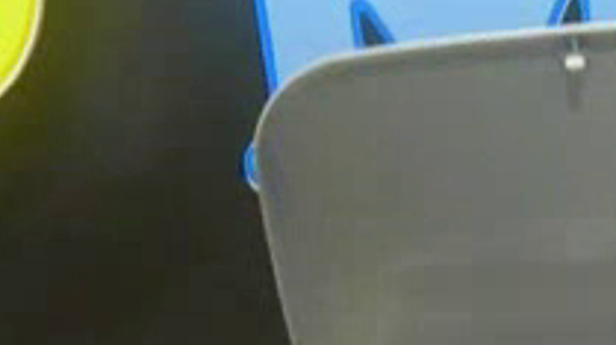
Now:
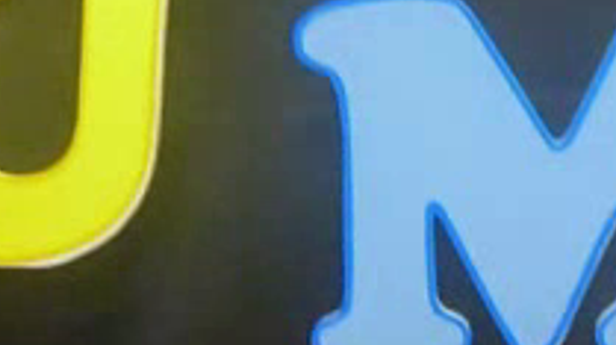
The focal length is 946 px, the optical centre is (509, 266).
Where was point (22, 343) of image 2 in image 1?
out of view
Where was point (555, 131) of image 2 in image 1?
out of view
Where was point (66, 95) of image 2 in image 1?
out of view
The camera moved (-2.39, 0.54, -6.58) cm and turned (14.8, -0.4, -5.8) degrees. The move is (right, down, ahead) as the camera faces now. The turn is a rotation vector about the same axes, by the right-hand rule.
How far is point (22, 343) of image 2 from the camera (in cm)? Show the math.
Same point in image 1: out of view, so can't triangulate
Depth: about 64.4 cm
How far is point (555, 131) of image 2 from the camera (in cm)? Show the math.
Same point in image 1: out of view, so can't triangulate
Depth: about 63.5 cm
